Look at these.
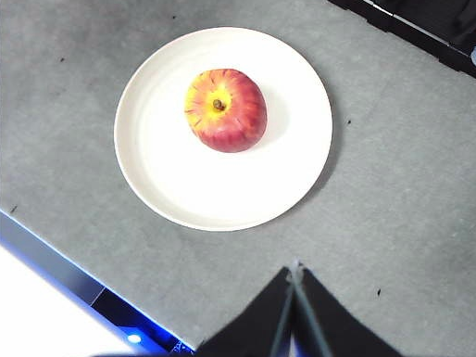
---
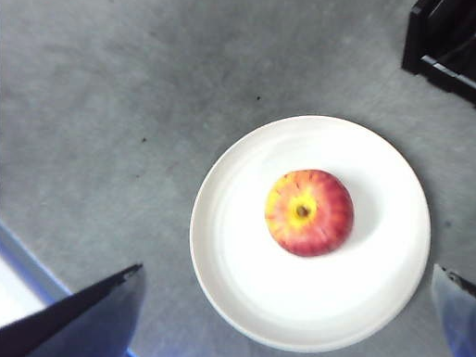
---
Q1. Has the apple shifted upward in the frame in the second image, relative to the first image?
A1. No

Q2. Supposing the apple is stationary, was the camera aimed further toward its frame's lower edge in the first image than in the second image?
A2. Yes

